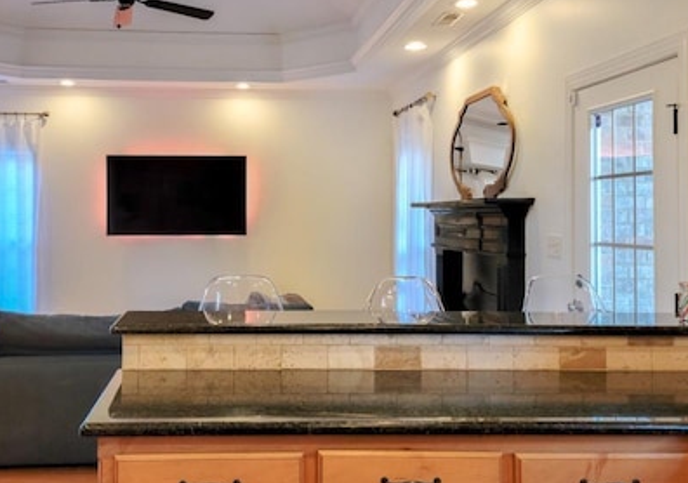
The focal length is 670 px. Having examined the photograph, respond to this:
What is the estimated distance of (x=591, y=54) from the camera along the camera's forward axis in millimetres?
3289

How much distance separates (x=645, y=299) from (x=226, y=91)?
14.9 feet

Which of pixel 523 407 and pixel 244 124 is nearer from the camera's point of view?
pixel 523 407

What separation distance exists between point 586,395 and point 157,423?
1142 mm

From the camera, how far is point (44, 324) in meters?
3.38

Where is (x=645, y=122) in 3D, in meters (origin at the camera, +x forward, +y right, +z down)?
(2.95, 1.25, -0.50)

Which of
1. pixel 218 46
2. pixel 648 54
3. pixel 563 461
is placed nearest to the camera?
pixel 563 461

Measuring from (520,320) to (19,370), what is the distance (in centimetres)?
250

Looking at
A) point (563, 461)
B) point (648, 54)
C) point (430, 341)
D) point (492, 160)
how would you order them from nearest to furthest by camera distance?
point (563, 461), point (430, 341), point (648, 54), point (492, 160)

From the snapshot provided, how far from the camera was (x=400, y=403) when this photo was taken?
5.76 ft

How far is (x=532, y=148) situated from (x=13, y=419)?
3203mm

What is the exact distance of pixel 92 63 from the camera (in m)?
5.78

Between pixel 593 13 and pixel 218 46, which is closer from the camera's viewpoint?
pixel 593 13

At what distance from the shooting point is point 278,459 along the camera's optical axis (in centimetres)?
160

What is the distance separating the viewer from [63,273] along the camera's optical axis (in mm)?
6313

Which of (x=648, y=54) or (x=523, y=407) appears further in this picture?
(x=648, y=54)

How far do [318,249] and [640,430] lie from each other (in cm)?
521

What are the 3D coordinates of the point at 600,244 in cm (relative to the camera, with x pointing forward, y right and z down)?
(333, 120, 1)

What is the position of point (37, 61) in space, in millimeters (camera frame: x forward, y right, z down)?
(5664, -2766, -1624)

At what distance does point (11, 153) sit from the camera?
6.06m

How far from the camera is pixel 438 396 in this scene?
1.83 metres

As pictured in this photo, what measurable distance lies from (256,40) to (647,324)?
4699mm

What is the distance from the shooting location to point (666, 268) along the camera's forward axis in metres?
2.84
